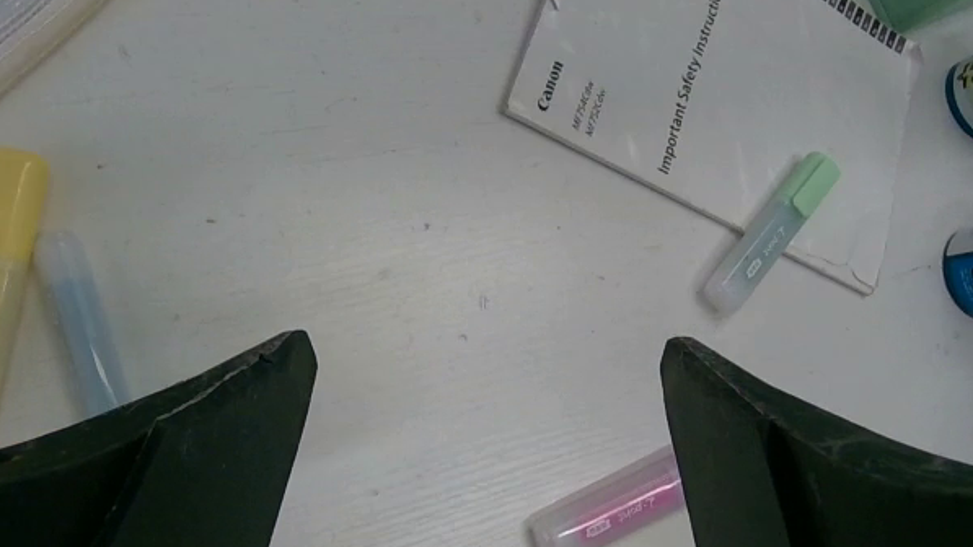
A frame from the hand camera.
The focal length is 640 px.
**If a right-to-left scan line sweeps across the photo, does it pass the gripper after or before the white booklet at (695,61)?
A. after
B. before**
A.

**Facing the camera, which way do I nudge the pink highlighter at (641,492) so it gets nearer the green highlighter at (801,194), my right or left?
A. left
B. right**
A.

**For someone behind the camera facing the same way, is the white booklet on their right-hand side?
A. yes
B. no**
A.

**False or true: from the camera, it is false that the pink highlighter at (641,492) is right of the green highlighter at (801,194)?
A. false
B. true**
B.

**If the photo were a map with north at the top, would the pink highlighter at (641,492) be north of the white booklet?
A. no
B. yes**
A.

